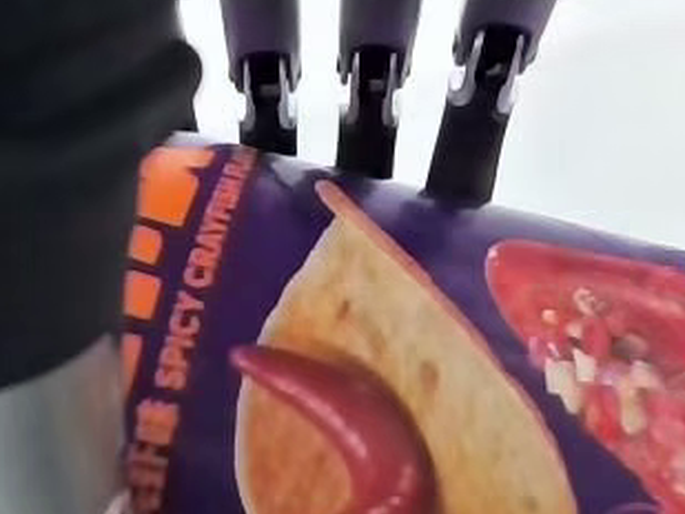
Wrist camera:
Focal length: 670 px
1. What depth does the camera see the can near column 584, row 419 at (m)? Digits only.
0.096
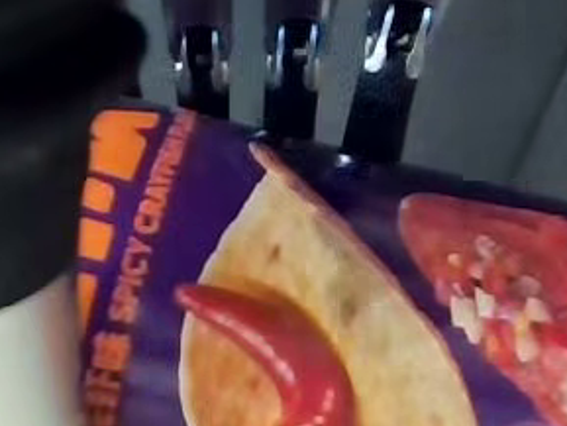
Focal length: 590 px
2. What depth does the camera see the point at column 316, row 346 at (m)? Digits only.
0.094
